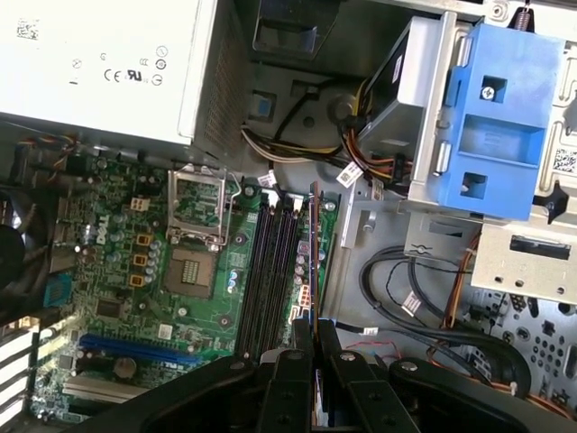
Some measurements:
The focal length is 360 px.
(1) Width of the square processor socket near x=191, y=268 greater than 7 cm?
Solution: No
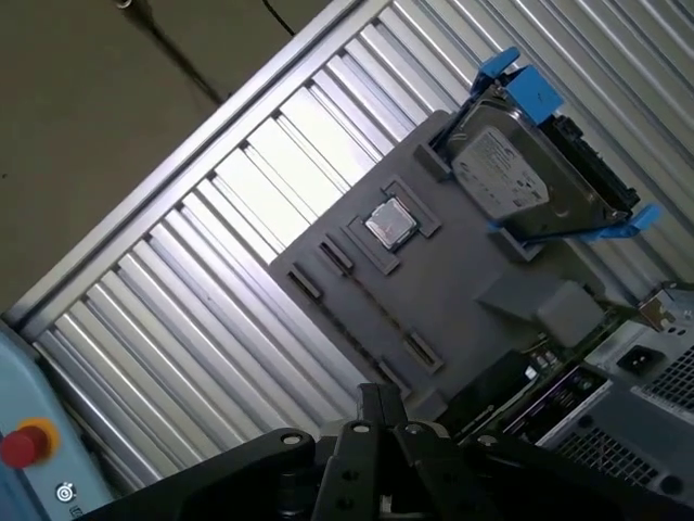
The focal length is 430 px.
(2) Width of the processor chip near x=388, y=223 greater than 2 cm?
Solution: Yes
